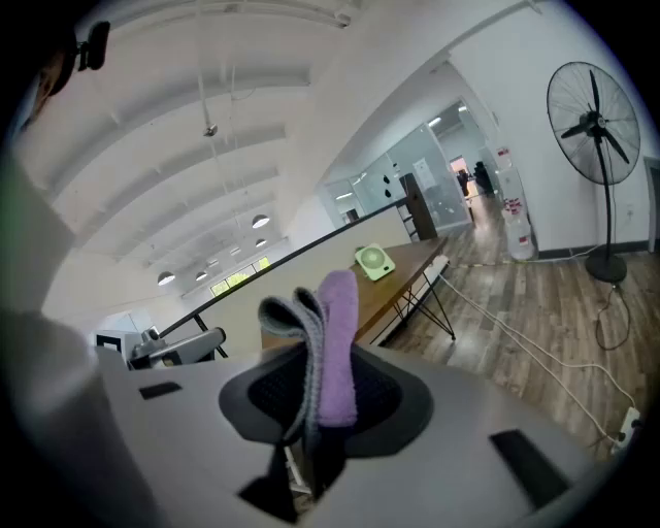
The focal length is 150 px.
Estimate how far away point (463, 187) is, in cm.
272.9
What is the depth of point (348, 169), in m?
4.06
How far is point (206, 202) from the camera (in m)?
3.16
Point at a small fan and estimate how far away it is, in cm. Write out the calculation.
Pixel: (373, 261)
Edge pixels: (363, 268), (386, 254)
Apparent span = sqrt((386 - 363)^2 + (268 - 254)^2) = 27 px
Actual span: about 12.7 cm
Depth = focal length * actual span / apparent span = 150 * 12.7 / 27 = 70.6 cm
